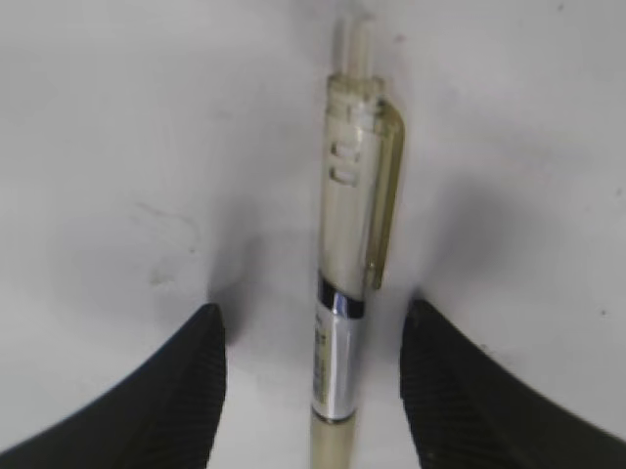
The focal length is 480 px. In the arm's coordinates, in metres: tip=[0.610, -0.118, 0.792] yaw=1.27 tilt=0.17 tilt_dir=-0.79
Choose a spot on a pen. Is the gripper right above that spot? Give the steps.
Pen: pixel (344, 294)
Spot straight below the gripper: (310, 316)
Error right in the picture ≈ 0.007 m
Error up in the picture ≈ 0.017 m
Picture right, in the arm's axes = (cos(yaw), sin(yaw)) = (cos(1.27), sin(1.27)) = (0.296, 0.955)
Picture up, in the arm's axes = (-sin(yaw), cos(yaw)) = (-0.955, 0.296)
Move = error right × picture right + error up × picture up = 0.007 × (0.296, 0.955) + 0.017 × (-0.955, 0.296) = (-0.014, 0.012) m
Target = tip + move = (0.610, -0.118) + (-0.014, 0.012) = (0.596, -0.106) m
Length of the move = √((-0.014)² + 0.012²) = 0.018 m
Lined up (within 0.02 m)? 0.018 < 0.02, so yes
